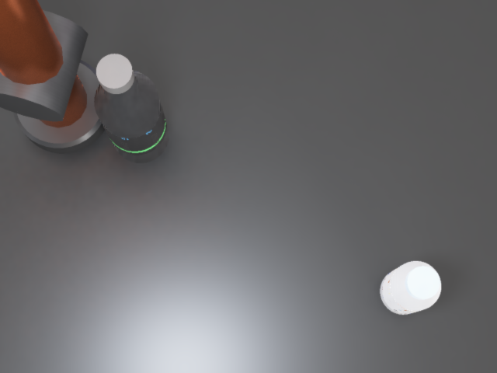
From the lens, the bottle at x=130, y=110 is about 867 mm away.
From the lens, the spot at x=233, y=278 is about 1010 mm away.
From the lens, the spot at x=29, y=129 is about 1000 mm away.
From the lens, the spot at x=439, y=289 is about 928 mm away.
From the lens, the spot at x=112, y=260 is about 1012 mm away.
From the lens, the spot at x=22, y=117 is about 1002 mm away.
